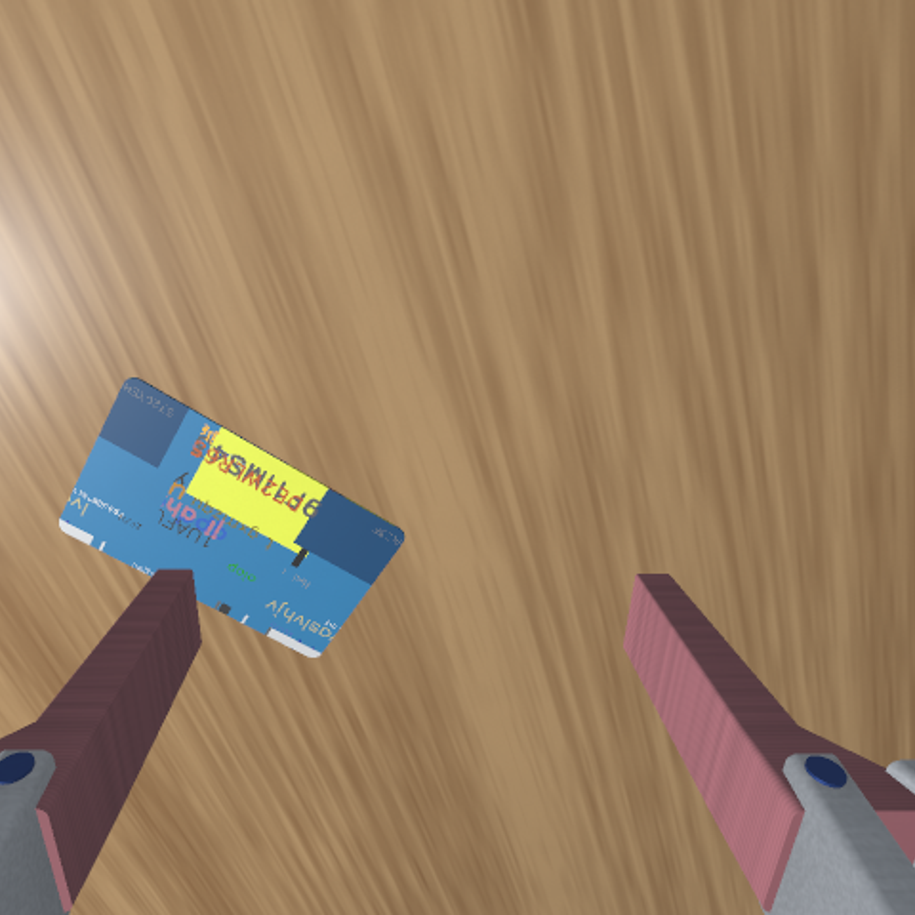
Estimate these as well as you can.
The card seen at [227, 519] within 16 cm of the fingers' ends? yes
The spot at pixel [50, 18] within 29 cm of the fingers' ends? yes
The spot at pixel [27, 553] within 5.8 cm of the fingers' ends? no
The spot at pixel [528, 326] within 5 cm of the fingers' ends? no
